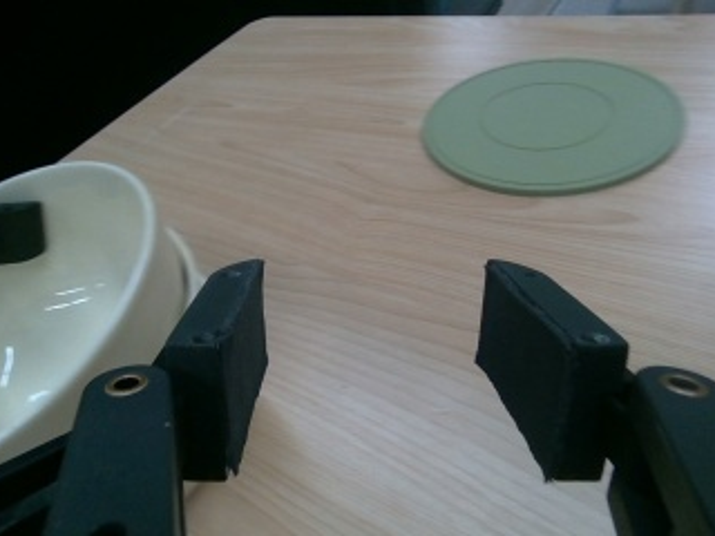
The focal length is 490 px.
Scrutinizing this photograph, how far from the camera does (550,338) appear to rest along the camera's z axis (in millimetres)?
76

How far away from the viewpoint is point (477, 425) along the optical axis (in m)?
0.200

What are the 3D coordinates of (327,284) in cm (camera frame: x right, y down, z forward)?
(-1.7, 0.9, 26.9)

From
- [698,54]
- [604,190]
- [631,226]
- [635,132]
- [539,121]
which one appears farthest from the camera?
[698,54]

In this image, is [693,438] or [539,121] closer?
[693,438]

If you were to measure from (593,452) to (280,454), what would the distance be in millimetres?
158

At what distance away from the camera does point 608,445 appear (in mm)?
73

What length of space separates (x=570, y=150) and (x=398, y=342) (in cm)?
16.6

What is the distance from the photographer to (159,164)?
400 mm

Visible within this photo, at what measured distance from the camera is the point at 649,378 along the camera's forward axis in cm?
6.9

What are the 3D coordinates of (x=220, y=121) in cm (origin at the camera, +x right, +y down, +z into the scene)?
(-12.4, -13.1, 43.0)

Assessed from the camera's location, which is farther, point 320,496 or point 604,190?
point 604,190

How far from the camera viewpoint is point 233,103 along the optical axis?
450mm

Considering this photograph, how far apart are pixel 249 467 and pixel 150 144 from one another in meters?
0.330

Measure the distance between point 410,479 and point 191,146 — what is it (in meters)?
0.332

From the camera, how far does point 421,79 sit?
1.338ft

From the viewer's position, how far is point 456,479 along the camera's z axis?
187 mm

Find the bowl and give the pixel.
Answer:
(7, 336)
